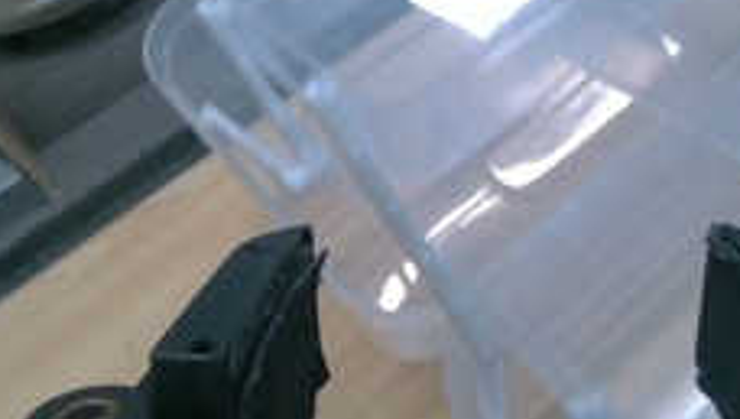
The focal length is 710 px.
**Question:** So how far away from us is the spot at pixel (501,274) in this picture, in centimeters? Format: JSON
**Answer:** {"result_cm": 34.3}

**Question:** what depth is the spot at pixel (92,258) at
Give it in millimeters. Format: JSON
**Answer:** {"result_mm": 439}

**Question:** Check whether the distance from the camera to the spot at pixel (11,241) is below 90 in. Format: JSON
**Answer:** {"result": true}

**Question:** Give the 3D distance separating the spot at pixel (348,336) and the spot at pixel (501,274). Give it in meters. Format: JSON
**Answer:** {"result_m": 0.082}

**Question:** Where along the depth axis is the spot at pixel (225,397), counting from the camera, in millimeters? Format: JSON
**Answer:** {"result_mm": 71}

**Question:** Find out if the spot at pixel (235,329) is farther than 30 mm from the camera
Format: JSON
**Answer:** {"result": true}

